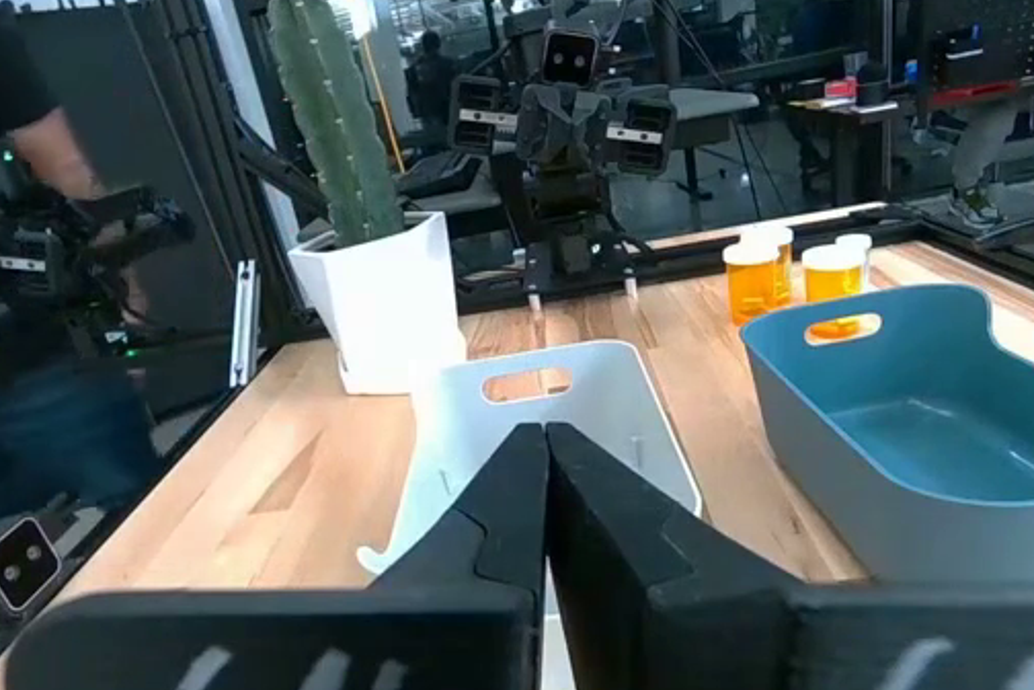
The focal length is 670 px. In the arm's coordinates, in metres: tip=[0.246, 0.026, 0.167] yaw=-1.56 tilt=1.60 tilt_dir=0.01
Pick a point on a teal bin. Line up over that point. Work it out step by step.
Teal bin: at (955, 454)
Going straight down, the gripper lands: below the image
Error right in the image ≈ 0.219 m
Error up in the image ≈ 0.232 m
Image right, in the arm's axes = (cos(yaw), sin(yaw)) = (cos(-1.56), sin(-1.56)) = (0.011, -1.000)
Image up, in the arm's axes = (-sin(yaw), cos(yaw)) = (1.000, 0.011)
Move = error right × image right + error up × image up = 0.219 × (0.011, -1.000) + 0.232 × (1.000, 0.011) = (0.234, -0.216) m
Target = tip + move = (0.246, 0.026) + (0.234, -0.216) = (0.480, -0.190) m
Length of the move = √(0.234² + (-0.216)²) = 0.318 m
Already lined up (within 0.02 m)? 0.318 ≥ 0.02, so no
